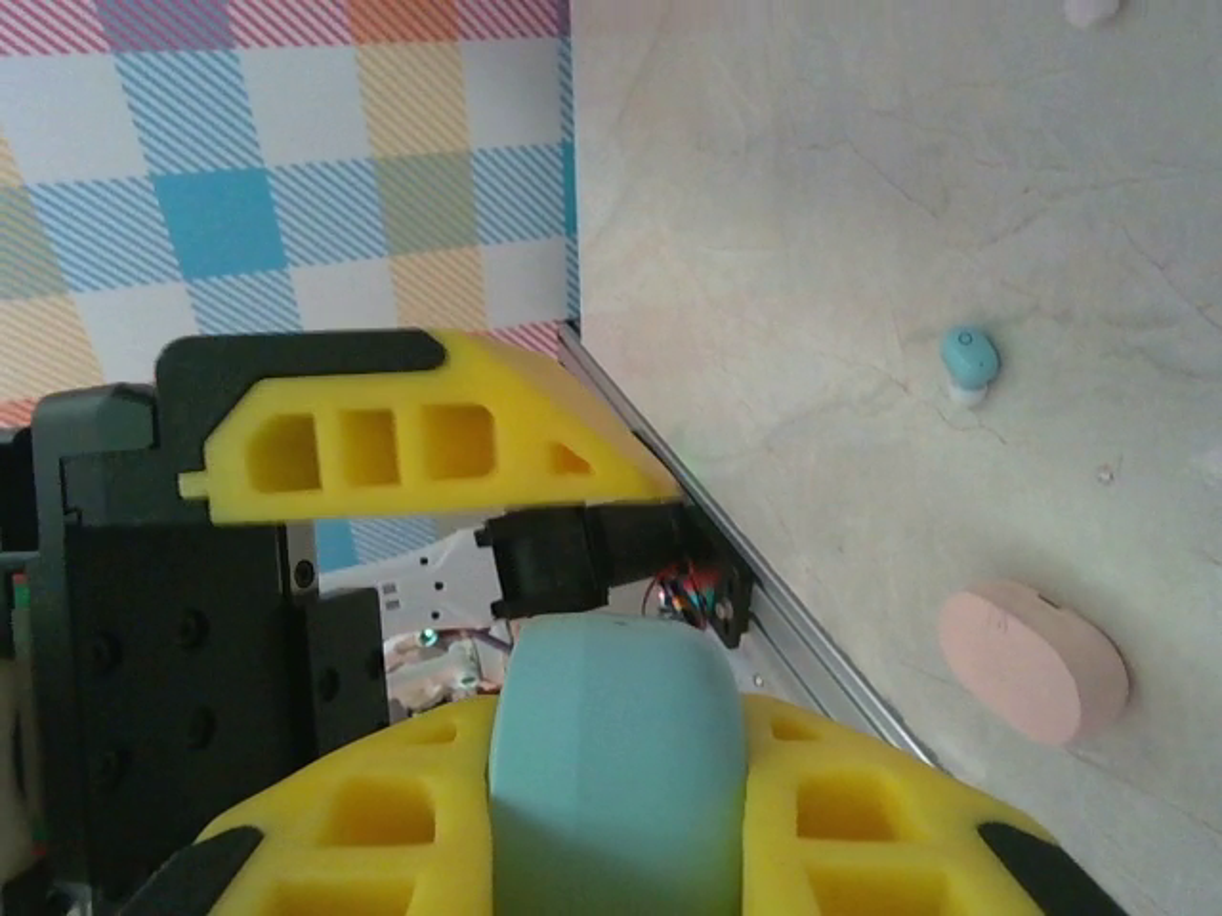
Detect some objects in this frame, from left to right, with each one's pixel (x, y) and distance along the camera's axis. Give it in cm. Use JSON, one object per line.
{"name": "colorful checkered cloth", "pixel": [170, 168], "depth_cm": 60.3}
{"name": "blue wireless earbud", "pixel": [970, 359], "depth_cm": 24.8}

